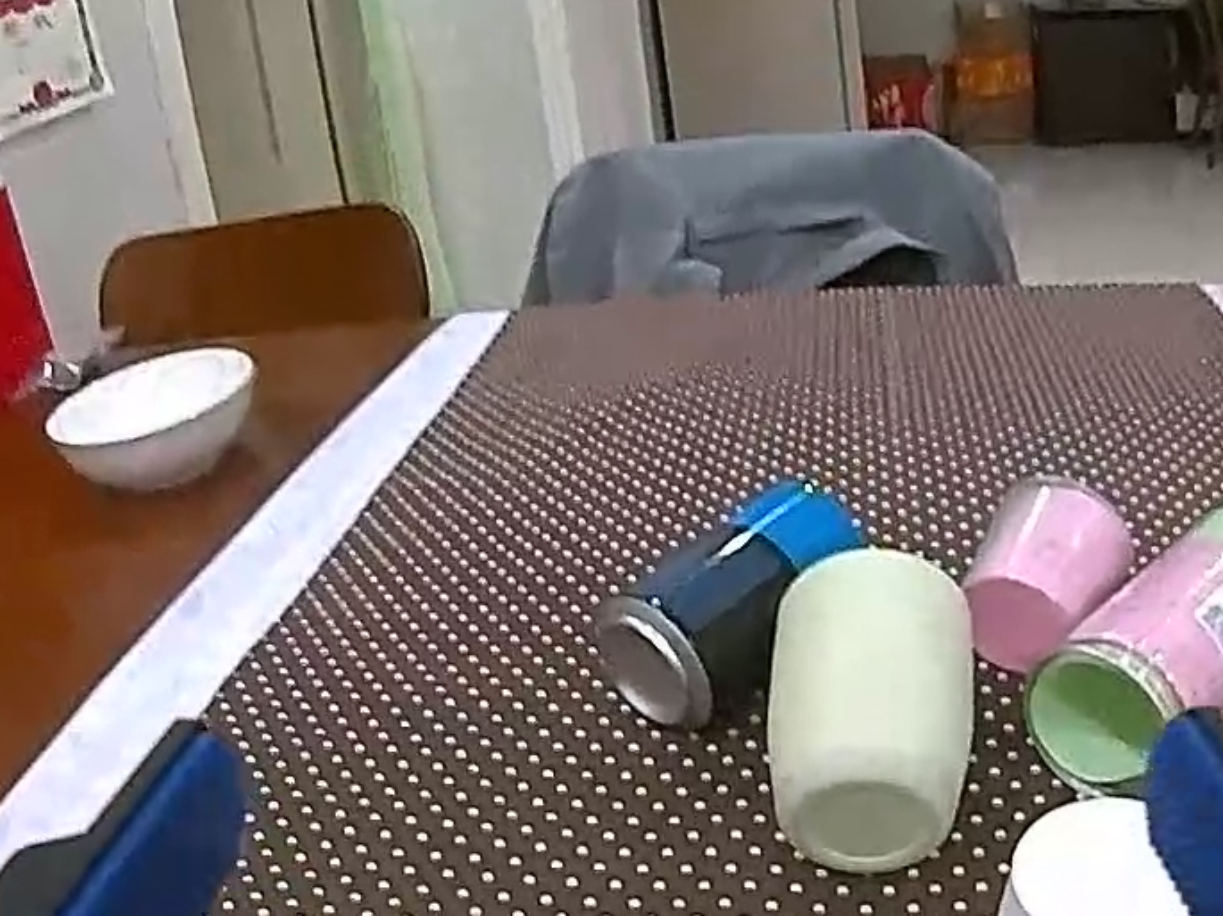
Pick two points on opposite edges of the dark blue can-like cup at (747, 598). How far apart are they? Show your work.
Actual size ≈ 12.4 cm
Opposite edges: (618, 692), (854, 522)
Size in the image = sqrt((854 - 618)^2 + (692 - 522)^2) = 291 px
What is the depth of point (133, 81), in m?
1.472
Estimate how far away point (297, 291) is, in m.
1.163
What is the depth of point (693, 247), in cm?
116.0
